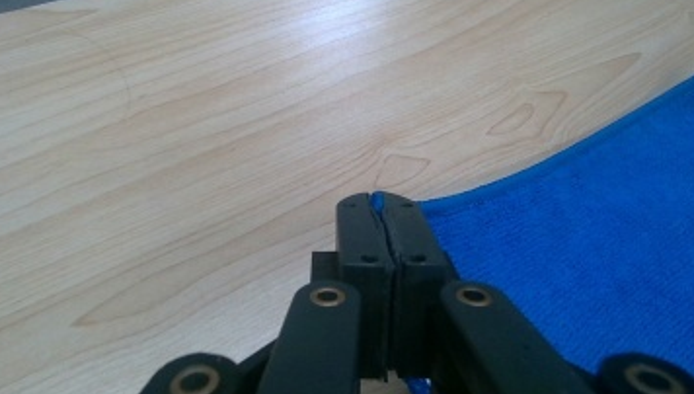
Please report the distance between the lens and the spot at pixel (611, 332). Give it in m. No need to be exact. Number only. 0.16
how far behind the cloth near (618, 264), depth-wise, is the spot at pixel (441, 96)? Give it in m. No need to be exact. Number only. 0.05
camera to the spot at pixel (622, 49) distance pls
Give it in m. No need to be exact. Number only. 0.27
